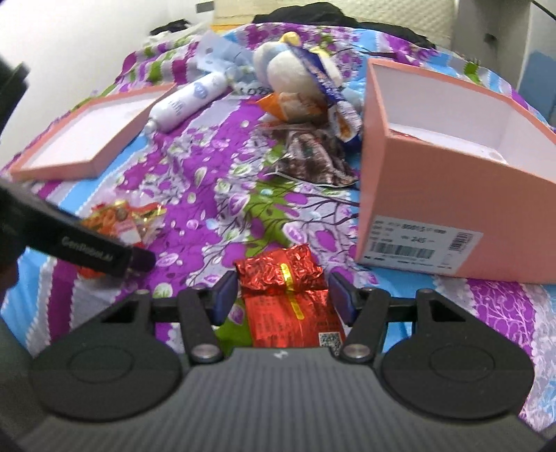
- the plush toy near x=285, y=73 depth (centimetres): 36
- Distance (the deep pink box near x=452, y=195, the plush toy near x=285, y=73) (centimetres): 32
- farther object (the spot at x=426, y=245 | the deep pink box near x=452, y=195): spot at x=426, y=245
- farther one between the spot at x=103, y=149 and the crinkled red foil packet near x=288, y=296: spot at x=103, y=149
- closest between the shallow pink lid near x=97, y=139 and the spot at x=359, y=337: spot at x=359, y=337
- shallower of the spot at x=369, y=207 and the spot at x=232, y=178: spot at x=369, y=207
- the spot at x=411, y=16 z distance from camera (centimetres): 125
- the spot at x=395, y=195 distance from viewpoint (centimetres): 15
